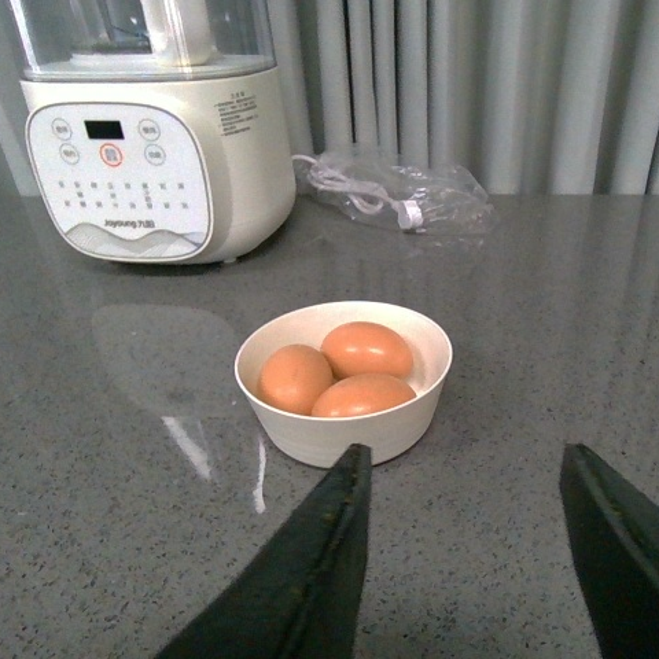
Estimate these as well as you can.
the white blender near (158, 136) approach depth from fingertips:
37cm
